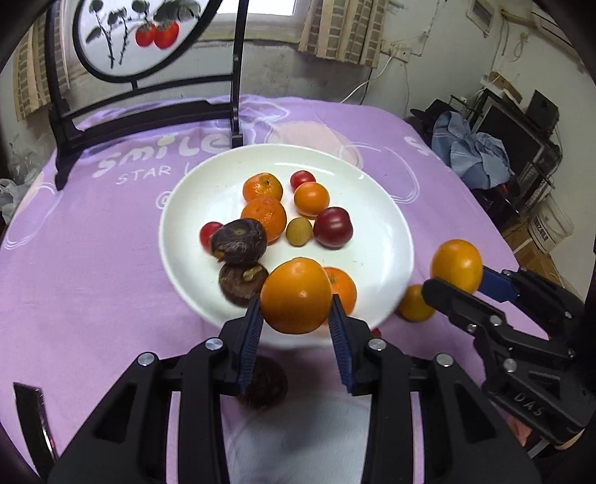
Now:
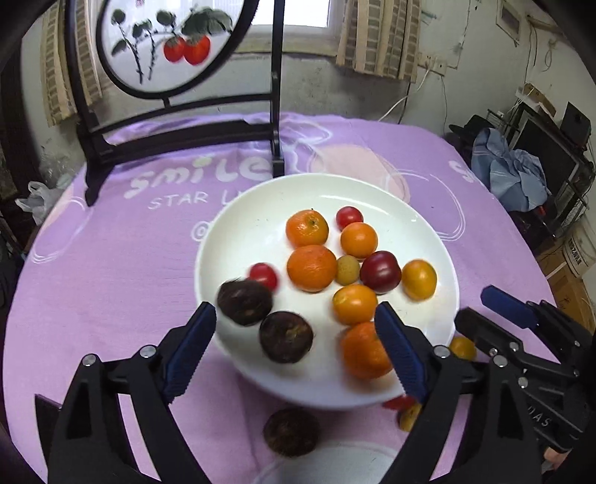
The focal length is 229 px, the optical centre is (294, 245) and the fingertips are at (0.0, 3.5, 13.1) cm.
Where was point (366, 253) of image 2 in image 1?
[318, 209]
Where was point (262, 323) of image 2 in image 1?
[221, 270]
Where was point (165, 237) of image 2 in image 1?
[131, 208]
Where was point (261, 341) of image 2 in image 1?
[220, 285]
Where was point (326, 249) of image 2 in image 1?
[279, 204]
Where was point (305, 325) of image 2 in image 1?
[260, 266]
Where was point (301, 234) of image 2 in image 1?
[256, 193]
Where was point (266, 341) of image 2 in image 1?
[226, 284]
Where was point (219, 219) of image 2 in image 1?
[180, 186]
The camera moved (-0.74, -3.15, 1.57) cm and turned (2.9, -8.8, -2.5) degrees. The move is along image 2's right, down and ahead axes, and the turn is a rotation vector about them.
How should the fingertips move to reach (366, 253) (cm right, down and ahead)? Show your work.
Match in image 1: (318, 209)
Lens distortion: small
Without the rotation = (318, 209) rotated by (-2.9, 8.8, 2.5) degrees = (355, 222)
Shift in y = 222 - 253 = -31 px
Pixels from centre = 222 - 245 = -23 px
Depth = (focal length · move down - pixels from centre · move ahead) / shift = (229 · (-3.15) - (-23) · 1.57) / (-31) = (-721.35 - (-36.11)) / (-31) = -685.24 / (-31) = 22.1 cm
Right of the camera ≈ 7.2 cm
Down from the camera ≈ 0.8 cm
Offset = (right, down, depth) - fingertips = (7.2, 0.8, 22.1) - (0.0, 3.5, 13.1) = (7.2, -2.7, 9.0) cm
Between the fingers? no
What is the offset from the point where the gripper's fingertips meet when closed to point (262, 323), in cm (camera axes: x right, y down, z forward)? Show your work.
Match in image 1: (221, 270)
Lens distortion: small
Without the rotation = (221, 270) rotated by (-2.9, 8.8, 2.5) degrees = (257, 278)
Shift in y = 278 - 323 = -45 px
Pixels from centre = 278 - 245 = 33 px
Depth = (focal length · move down - pixels from centre · move ahead) / shift = (229 · (-3.15) - 33 · 1.57) / (-45) = (-721.35 - 51.81) / (-45) = -773.16 / (-45) = 17.2 cm
Right of the camera ≈ -2.5 cm
Down from the camera ≈ 6.2 cm
Offset = (right, down, depth) - fingertips = (-2.5, 6.2, 17.2) - (0.0, 3.5, 13.1) = (-2.5, 2.7, 4.1) cm
Between the fingers? no
